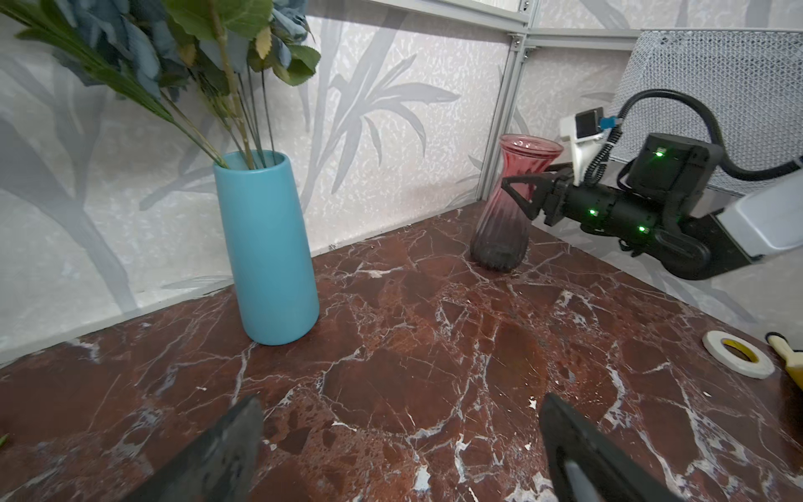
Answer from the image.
Direction check: does moving the red vase at 500,237 to the teal vase at 257,195 mean going left or right in the image?
left
If the robot picked up the red vase at 500,237 and set it down at the teal vase at 257,195, would the object move farther from the camera or closer to the camera?
closer
